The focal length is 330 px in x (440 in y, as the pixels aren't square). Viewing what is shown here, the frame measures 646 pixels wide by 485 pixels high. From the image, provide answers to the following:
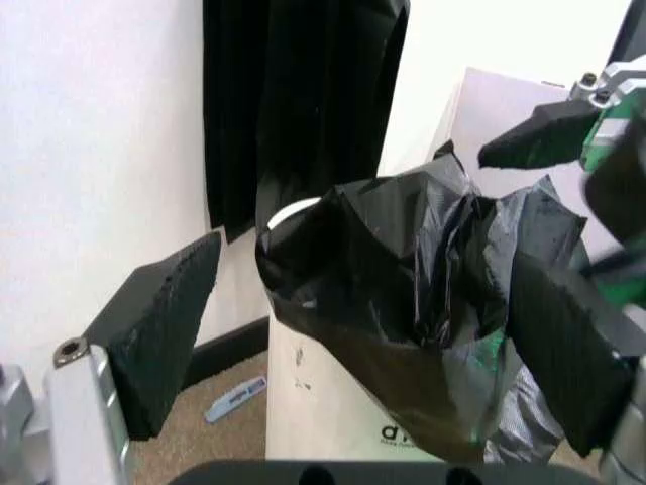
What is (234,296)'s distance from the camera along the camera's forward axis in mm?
539

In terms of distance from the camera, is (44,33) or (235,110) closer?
(44,33)

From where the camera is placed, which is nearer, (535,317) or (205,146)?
(535,317)

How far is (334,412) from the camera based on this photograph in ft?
0.879

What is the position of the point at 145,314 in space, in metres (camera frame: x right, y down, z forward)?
(-0.044, 0.013, 0.081)

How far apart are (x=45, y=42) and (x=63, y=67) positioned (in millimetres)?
17

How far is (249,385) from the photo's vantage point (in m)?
0.559

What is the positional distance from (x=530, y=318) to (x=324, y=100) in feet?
1.289

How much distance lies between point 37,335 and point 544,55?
1.388 metres

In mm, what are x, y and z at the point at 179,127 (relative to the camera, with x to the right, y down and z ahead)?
(-171, -106, 390)

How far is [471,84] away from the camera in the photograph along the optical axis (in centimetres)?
76.7

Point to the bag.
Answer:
[404,293]

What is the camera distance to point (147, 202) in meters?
0.394

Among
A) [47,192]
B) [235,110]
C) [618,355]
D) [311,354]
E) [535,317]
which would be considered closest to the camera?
[618,355]

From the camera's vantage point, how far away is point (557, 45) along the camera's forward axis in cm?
113.5

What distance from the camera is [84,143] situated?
33.2 centimetres

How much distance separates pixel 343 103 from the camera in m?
0.466

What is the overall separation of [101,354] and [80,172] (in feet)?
1.129
